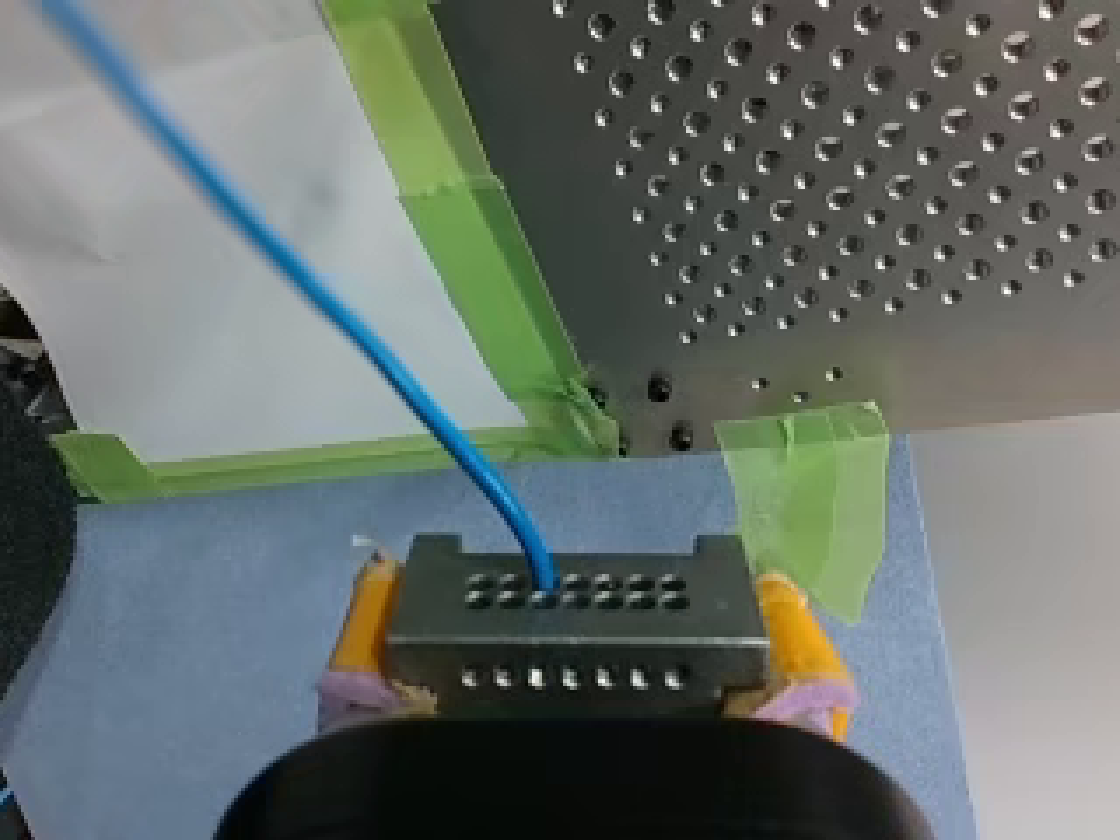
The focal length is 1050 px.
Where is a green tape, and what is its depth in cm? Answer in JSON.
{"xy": [803, 460], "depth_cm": 46.3}
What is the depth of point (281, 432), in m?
0.544
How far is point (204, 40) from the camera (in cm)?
38.3
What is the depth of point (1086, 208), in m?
0.350
